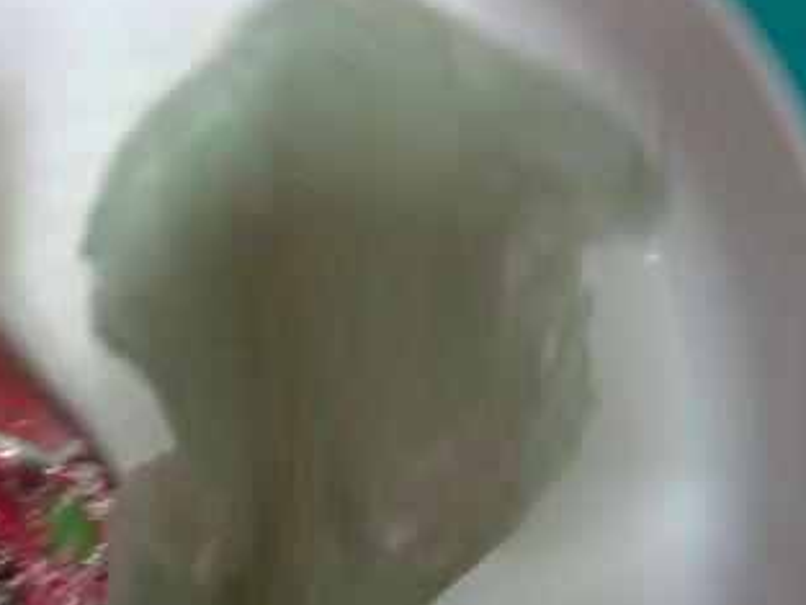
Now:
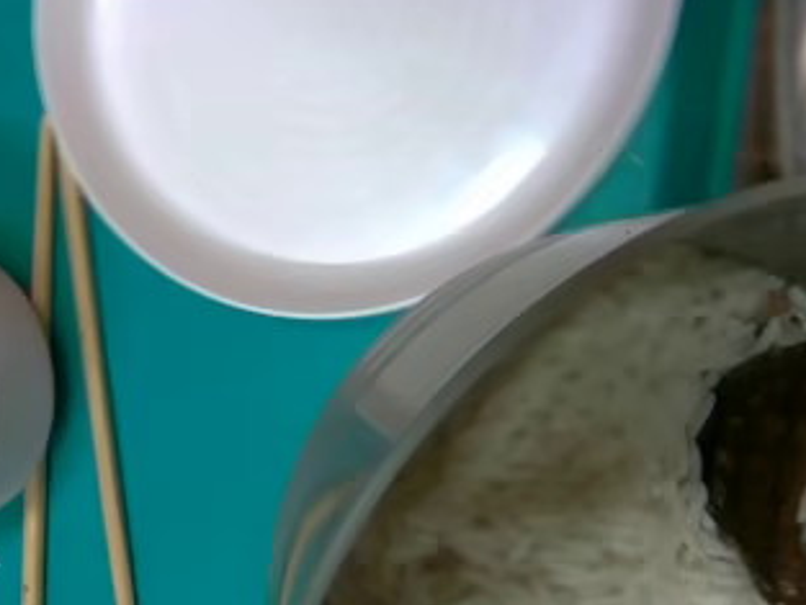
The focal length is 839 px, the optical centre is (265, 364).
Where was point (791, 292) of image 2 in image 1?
moved
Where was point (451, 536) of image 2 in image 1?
moved
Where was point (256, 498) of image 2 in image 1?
out of view
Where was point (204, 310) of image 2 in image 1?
out of view
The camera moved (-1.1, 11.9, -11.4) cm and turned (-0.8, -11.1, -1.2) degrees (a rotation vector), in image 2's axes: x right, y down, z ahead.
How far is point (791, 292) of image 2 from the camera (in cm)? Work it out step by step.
Same point in image 1: it moved, so can't triangulate
Depth ≈ 11.0 cm
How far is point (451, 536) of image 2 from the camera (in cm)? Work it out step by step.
Same point in image 1: it moved, so can't triangulate
Depth ≈ 10.8 cm
